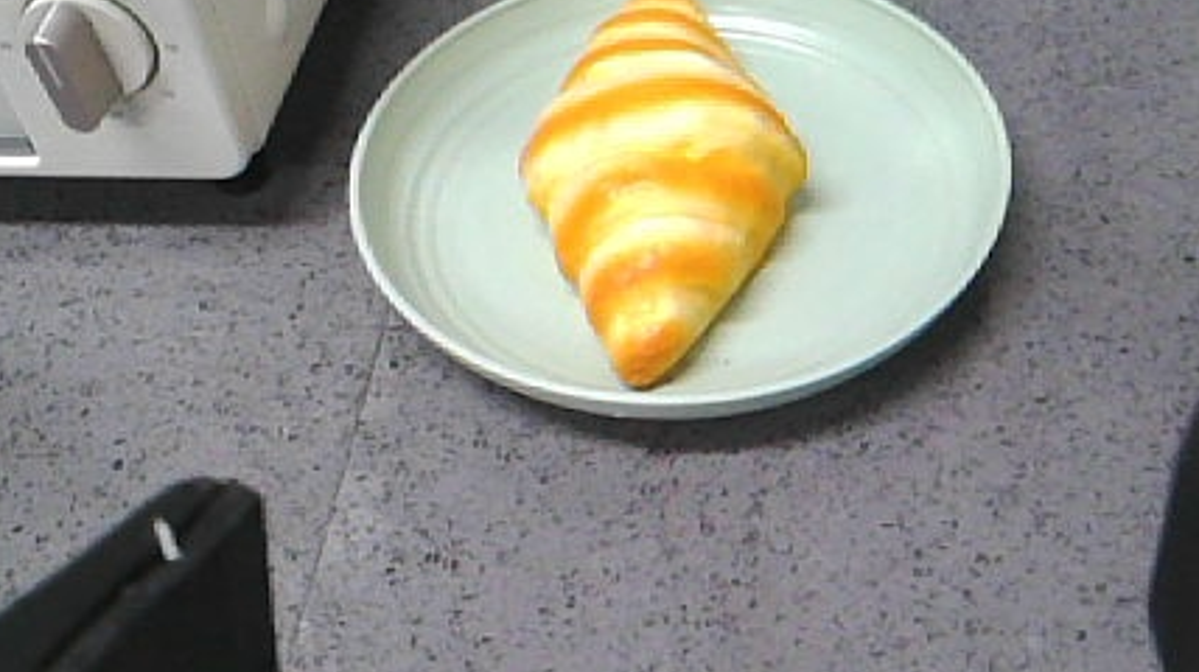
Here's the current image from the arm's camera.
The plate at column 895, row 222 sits 41.7 centimetres from the camera.
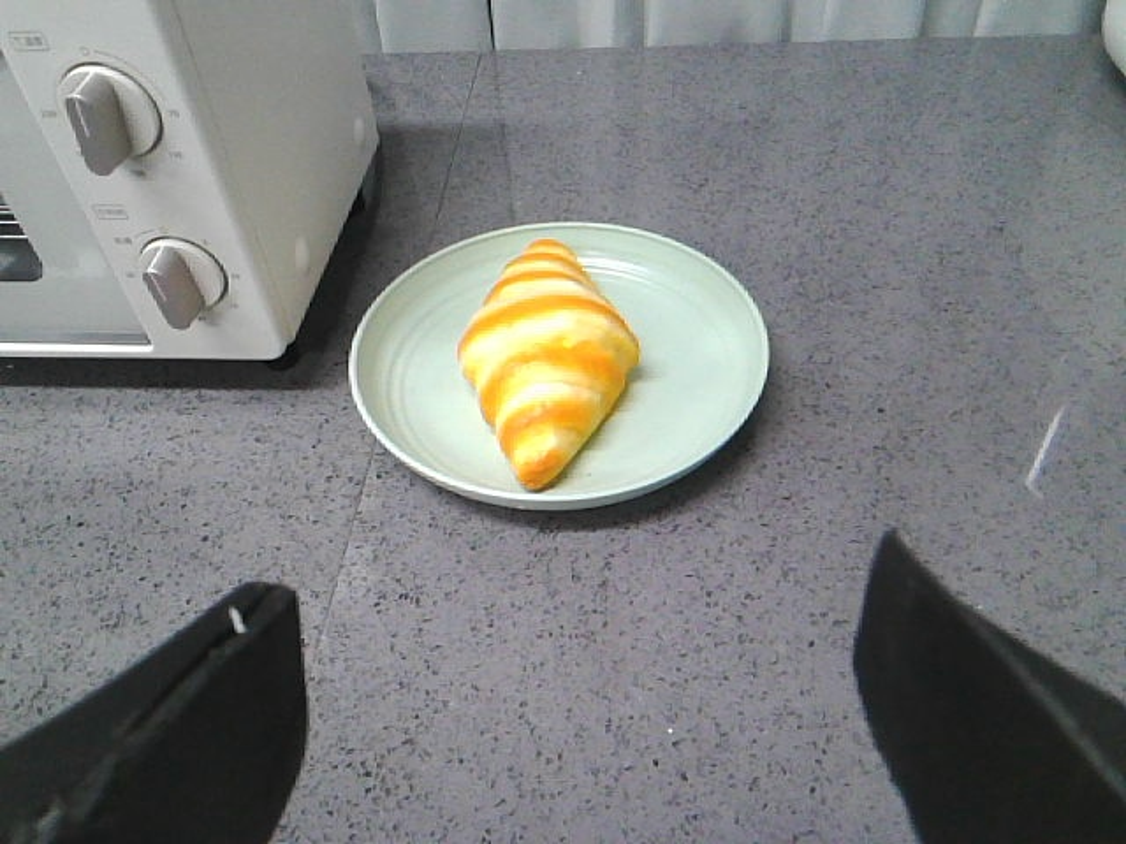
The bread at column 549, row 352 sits 37.9 centimetres from the camera.
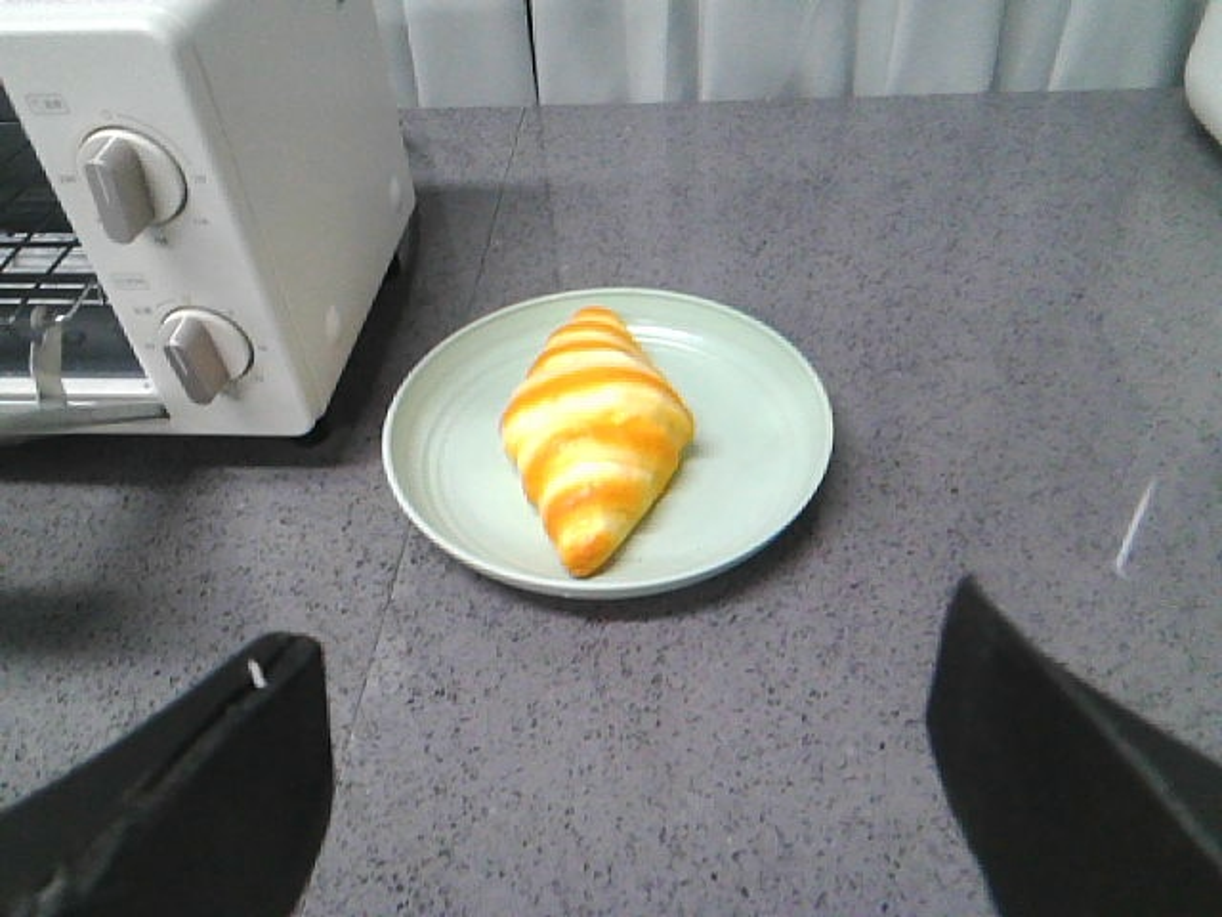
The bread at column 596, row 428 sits 38.3 centimetres from the camera.
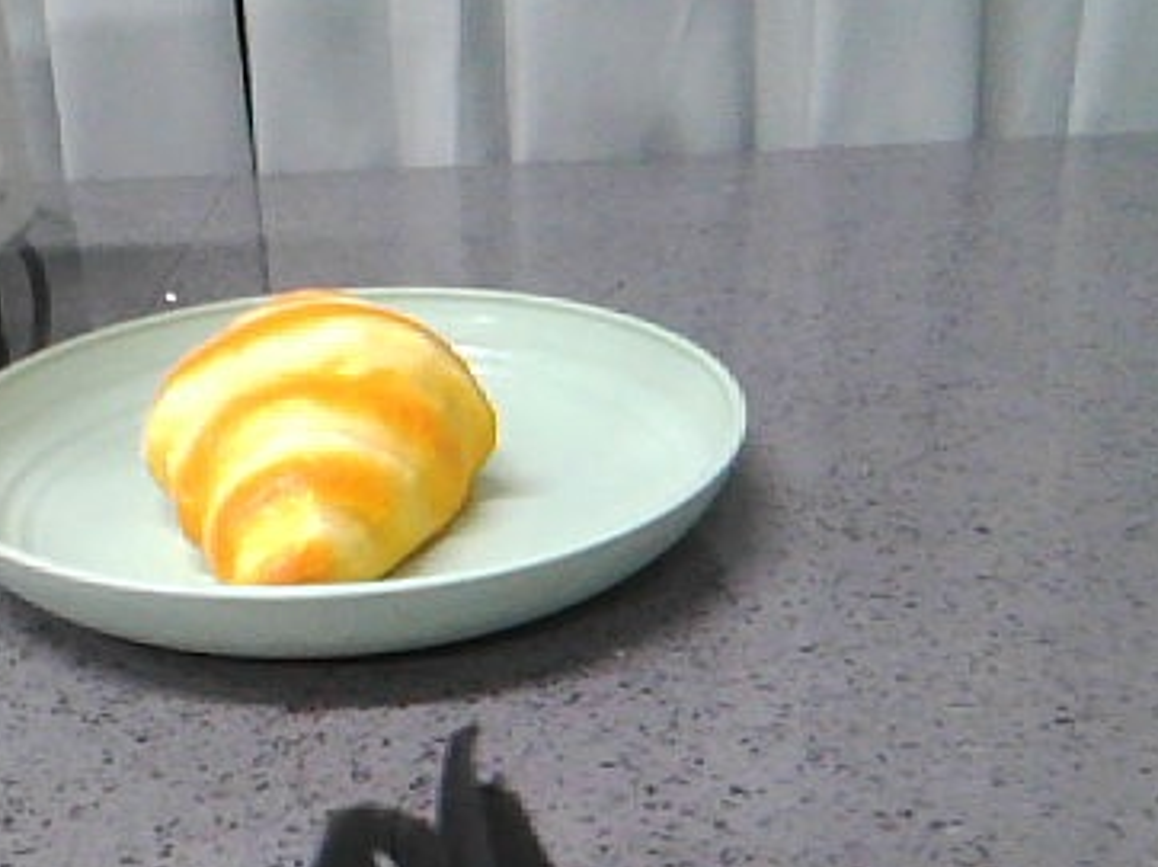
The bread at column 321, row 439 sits 33.9 centimetres from the camera.
